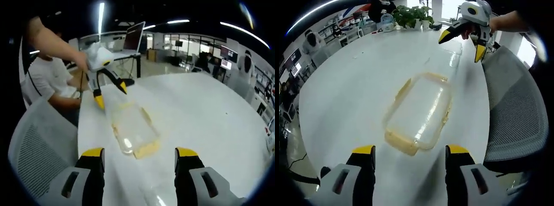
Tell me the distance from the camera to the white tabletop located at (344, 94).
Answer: 21.3 centimeters
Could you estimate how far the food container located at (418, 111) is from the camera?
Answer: 18.0 centimeters
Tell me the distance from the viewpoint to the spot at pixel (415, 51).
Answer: 33.5 centimeters
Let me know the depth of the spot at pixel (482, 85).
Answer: 22.6 centimeters
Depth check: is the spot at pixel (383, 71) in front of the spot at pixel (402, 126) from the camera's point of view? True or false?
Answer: false
